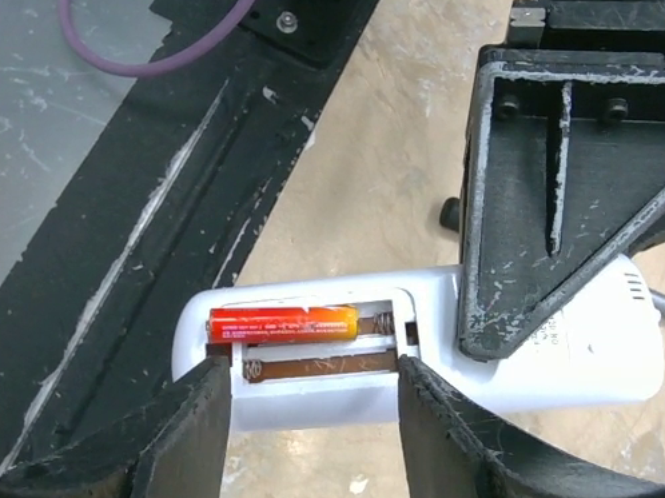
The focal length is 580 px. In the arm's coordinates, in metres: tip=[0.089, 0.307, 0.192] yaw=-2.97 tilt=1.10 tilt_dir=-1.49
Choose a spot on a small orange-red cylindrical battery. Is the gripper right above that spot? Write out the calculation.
Small orange-red cylindrical battery: at (258, 326)
Where the gripper would land: (305, 376)
Offset right in the image ≈ -0.013 m
Offset up in the image ≈ 0.012 m
Image right, in the arm's axes = (cos(yaw), sin(yaw)) = (cos(-2.97), sin(-2.97)) = (-0.985, -0.171)
Image up, in the arm's axes = (-sin(yaw), cos(yaw)) = (0.171, -0.985)
Move = offset right * image right + offset up * image up = -0.013 * (-0.985, -0.171) + 0.012 * (0.171, -0.985) = (0.015, -0.010) m
New position = tip + move = (0.089, 0.307) + (0.015, -0.010) = (0.104, 0.297) m
Distance to move = sqrt(0.015^2 + (-0.010)^2) = 0.018 m
Lined up (within 0.02 m)? 0.018 < 0.02, so yes
